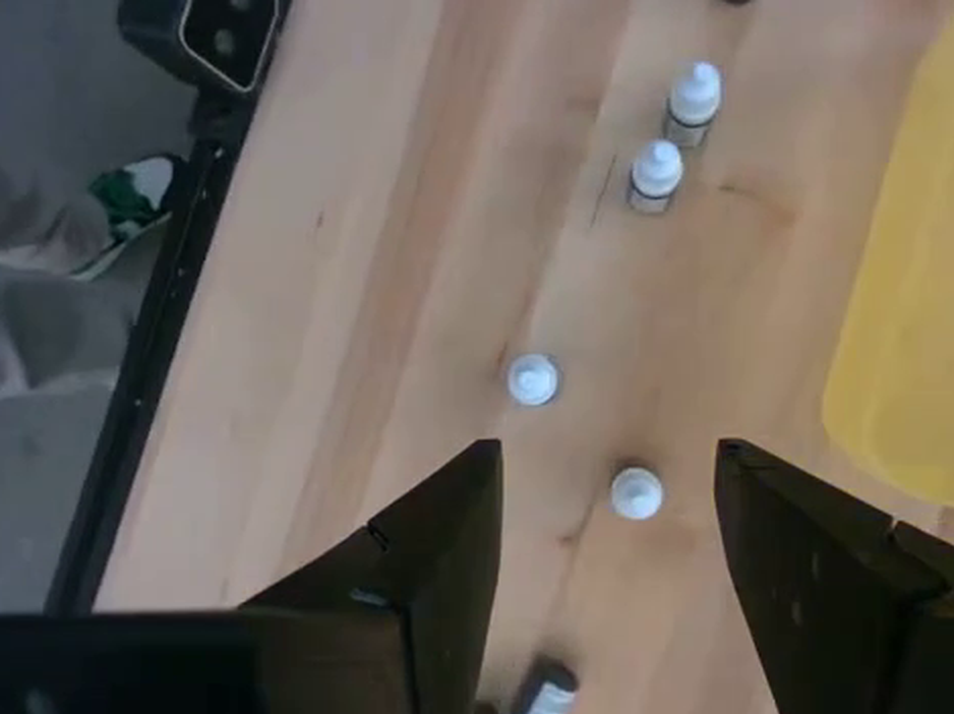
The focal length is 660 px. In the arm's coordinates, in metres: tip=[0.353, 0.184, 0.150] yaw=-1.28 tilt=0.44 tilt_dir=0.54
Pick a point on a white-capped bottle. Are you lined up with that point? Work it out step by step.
White-capped bottle: pixel (635, 491)
Spot straight below the gripper: (629, 436)
Error right in the image ≈ 0.002 m
Error up in the image ≈ -0.017 m
Image right, in the arm's axes = (cos(yaw), sin(yaw)) = (cos(-1.28), sin(-1.28)) = (0.287, -0.958)
Image up, in the arm's axes = (-sin(yaw), cos(yaw)) = (0.958, 0.287)
Move = error right × image right + error up × image up = 0.002 × (0.287, -0.958) + (-0.017) × (0.958, 0.287) = (-0.016, -0.007) m
Goal = tip + move = (0.353, 0.184) + (-0.016, -0.007) = (0.337, 0.177) m
Length of the move = √((-0.016)² + (-0.007)²) = 0.017 m
Lined up (within 0.02 m)? 0.017 < 0.02, so yes
